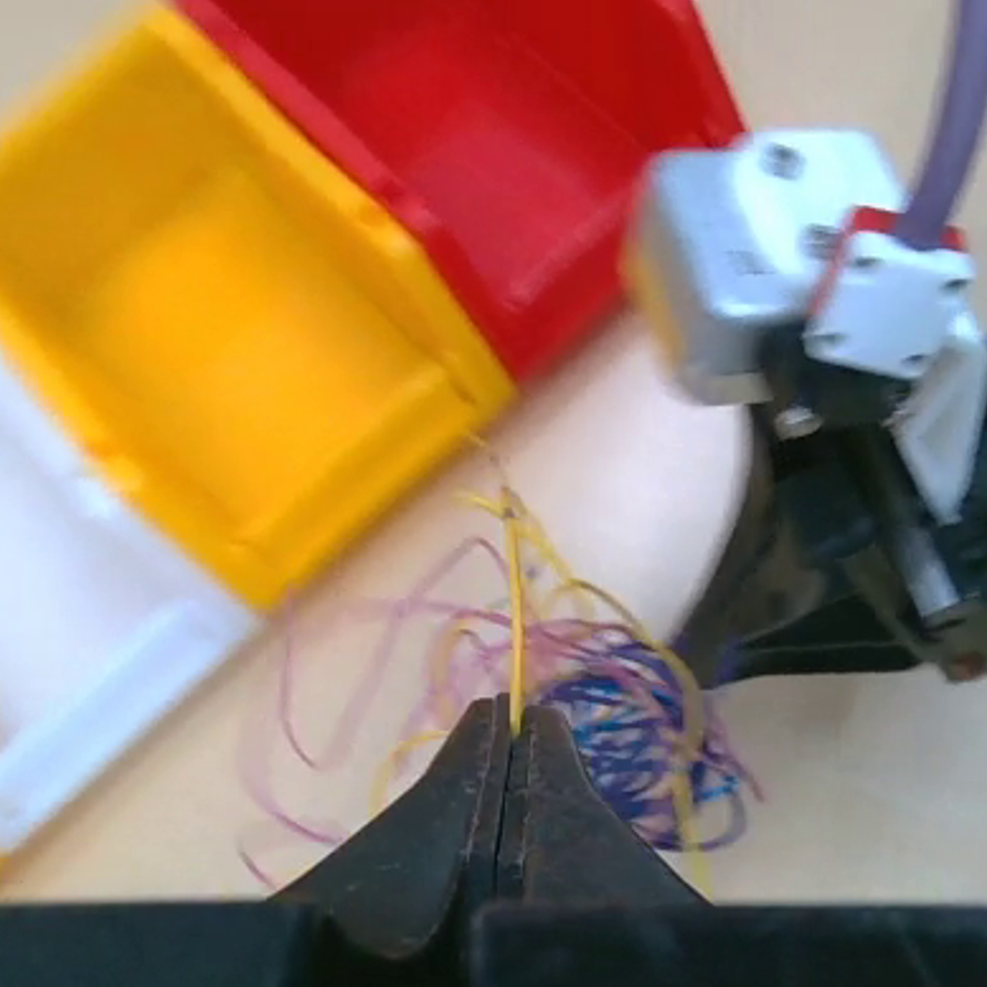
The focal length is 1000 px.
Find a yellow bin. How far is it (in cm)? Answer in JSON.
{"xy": [232, 326], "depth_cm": 40.0}
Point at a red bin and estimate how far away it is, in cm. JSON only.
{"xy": [503, 117], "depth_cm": 40.7}
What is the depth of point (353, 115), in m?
0.410
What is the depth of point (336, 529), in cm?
34.9
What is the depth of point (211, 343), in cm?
39.9
